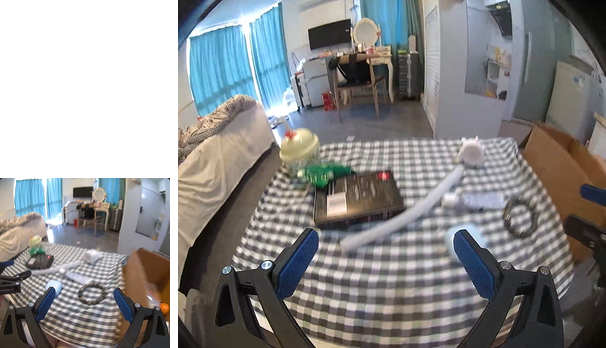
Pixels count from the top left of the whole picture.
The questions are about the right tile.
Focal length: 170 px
Say which is more distant from the camera: the counter located at 392,281 or the spot at 436,162.
=> the spot at 436,162
Say which is more distant from the camera: the spot at 329,57 or the spot at 437,150.
=> the spot at 329,57
Say which is more distant from the camera: the spot at 490,174 or the spot at 265,255.
=> the spot at 490,174
Say which is more distant from the camera: the spot at 447,285 or the spot at 356,84.
=> the spot at 356,84
From the spot at 490,174, how far is the spot at 329,57 (cm)? No need to be exact.
=> 263 cm
